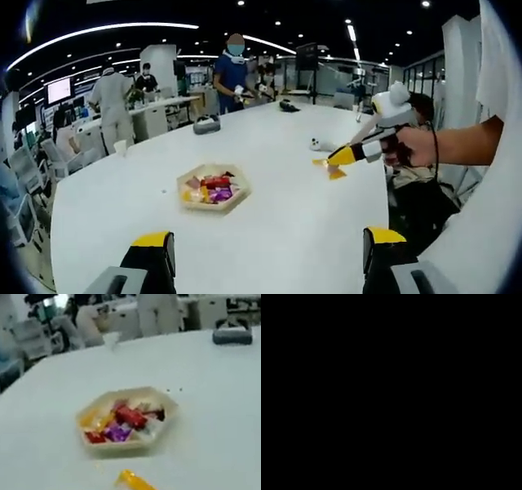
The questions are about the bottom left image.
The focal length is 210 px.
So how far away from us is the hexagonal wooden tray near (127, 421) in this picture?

415 mm

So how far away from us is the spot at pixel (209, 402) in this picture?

459 mm

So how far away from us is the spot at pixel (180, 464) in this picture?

323 mm

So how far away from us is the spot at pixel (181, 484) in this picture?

287 mm

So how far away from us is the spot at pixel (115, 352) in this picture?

928 mm

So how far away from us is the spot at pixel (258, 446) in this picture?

310 mm

